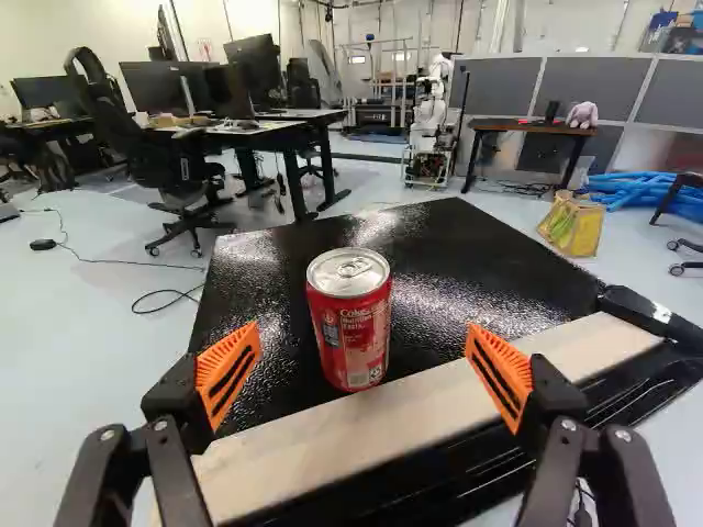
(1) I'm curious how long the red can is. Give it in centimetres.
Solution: 11.5 centimeters
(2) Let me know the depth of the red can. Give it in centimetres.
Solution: 16.9 centimeters
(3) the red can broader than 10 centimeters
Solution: nope
